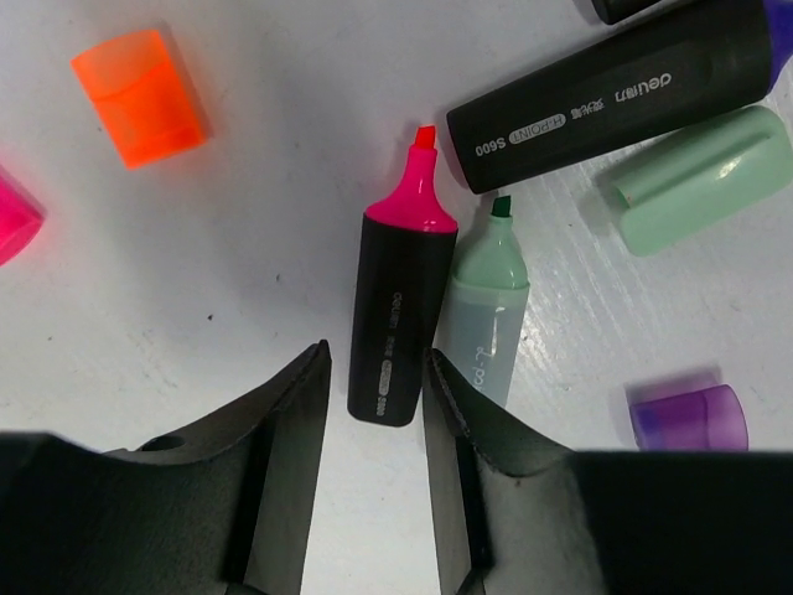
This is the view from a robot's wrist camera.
The side offset from the fingertips to the orange cap at pixel column 128, row 74 works out to 0.07 m left.
Aligning the TCP with the purple cap at pixel column 703, row 420 requires a shift to the right.
Distance from the fingertips to the pink cap at pixel column 20, row 220: 0.12 m.
